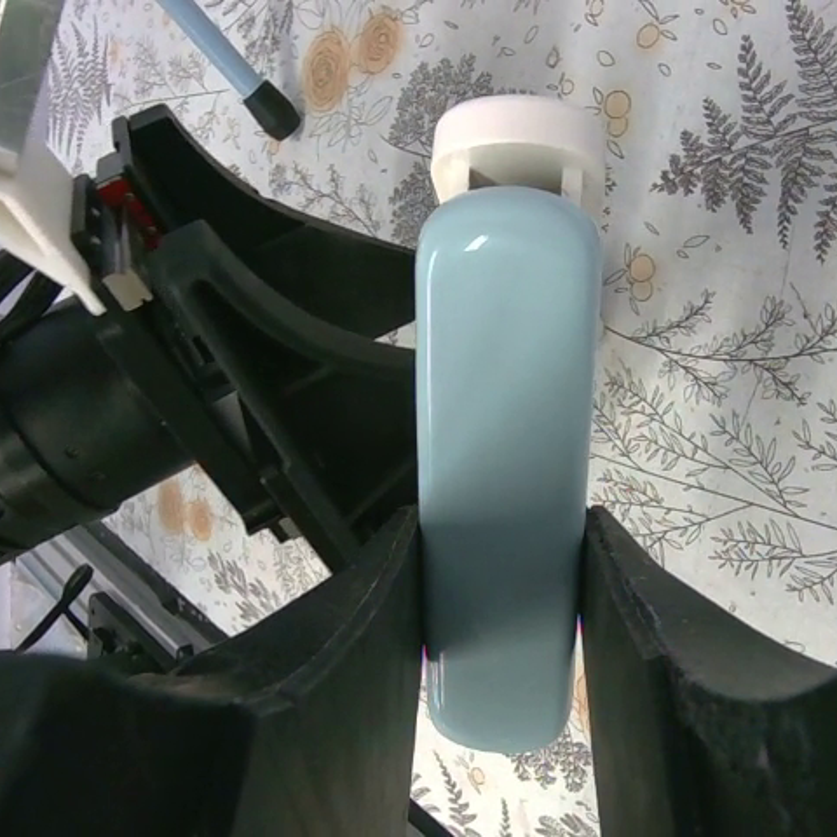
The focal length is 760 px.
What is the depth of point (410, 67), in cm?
33.7
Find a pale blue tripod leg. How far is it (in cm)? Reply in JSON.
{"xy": [508, 243], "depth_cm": 10.8}
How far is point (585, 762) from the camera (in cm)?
30.0
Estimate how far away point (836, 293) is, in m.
0.226
